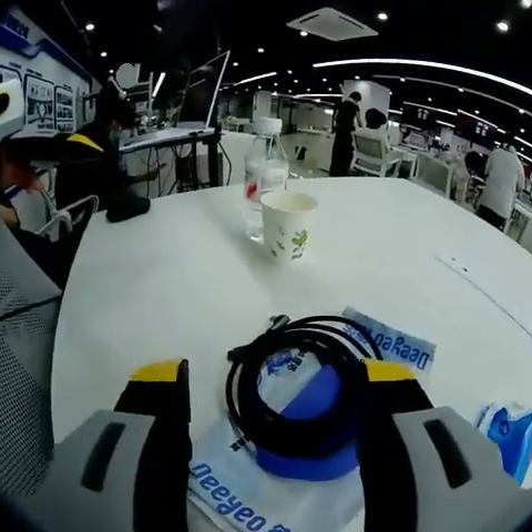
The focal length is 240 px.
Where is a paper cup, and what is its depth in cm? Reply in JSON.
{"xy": [293, 222], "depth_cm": 25.8}
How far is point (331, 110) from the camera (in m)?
4.540
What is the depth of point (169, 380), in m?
0.083
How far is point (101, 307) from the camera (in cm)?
21.1
